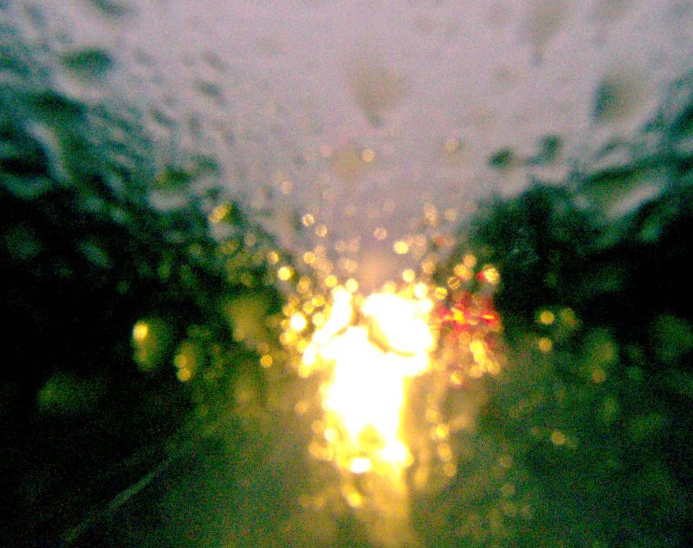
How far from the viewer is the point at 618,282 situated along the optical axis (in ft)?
76.5

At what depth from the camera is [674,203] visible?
77.4 feet

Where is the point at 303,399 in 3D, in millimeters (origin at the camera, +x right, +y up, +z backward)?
(-793, -2311, -10258)

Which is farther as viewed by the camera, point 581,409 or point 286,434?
point 581,409

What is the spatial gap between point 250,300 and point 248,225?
44.3m

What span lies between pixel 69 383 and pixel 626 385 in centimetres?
1318

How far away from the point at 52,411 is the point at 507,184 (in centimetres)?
3856

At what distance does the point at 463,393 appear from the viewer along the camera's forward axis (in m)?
10.3

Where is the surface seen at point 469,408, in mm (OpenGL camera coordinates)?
(1978, -2171, -8877)

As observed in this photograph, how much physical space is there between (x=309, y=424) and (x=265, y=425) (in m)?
0.79

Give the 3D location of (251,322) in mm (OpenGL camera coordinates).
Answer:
(-5293, -2711, -31560)

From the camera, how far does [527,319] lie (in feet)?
106

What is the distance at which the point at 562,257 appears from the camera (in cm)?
2815

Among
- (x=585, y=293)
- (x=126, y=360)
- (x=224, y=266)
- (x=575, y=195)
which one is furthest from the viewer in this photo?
(x=575, y=195)

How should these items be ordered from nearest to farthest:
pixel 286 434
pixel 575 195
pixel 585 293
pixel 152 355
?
pixel 286 434 → pixel 152 355 → pixel 585 293 → pixel 575 195

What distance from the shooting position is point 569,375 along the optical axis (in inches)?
476

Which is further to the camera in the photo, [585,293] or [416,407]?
[585,293]

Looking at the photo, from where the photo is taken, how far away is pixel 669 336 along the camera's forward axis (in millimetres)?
17297

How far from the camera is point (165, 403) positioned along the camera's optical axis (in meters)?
10.7

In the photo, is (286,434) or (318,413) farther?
(318,413)

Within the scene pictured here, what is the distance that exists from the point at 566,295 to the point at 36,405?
979 inches

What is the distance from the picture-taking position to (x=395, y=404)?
30.6 feet

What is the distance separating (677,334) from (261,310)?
73.6 ft
